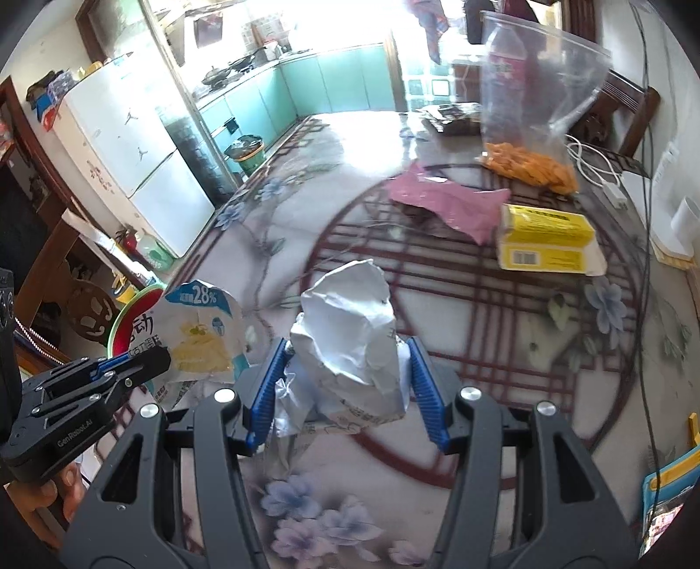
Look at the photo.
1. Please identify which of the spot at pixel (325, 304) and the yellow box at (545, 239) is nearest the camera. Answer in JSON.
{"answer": "spot at pixel (325, 304)"}
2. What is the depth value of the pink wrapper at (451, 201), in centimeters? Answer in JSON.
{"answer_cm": 28.8}
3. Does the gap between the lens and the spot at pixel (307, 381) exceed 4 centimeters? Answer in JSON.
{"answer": true}
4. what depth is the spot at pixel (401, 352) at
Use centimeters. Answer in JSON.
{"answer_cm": 10.2}
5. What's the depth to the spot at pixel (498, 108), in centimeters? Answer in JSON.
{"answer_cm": 30.9}
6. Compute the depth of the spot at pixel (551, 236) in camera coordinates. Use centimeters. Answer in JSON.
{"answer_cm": 22.8}
